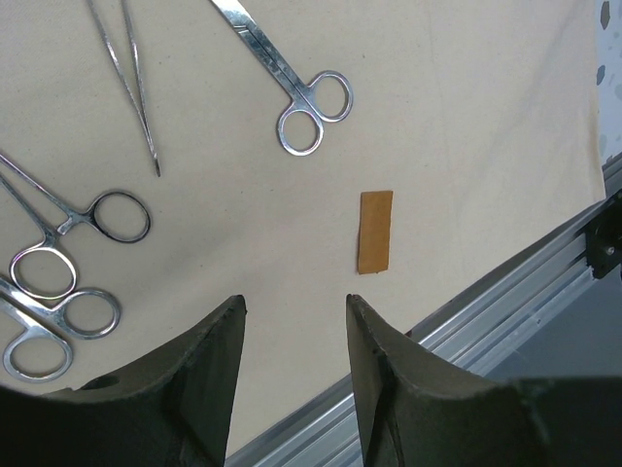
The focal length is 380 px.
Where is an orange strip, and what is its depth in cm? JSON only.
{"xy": [375, 232], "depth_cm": 25.4}
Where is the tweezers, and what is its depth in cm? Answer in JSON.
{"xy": [146, 127], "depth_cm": 17.7}
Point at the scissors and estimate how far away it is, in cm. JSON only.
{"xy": [292, 83], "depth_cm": 20.2}
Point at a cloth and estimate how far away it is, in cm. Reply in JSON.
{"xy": [466, 117], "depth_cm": 26.2}
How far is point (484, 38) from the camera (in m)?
0.249
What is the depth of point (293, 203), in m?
0.223
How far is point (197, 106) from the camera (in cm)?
18.6
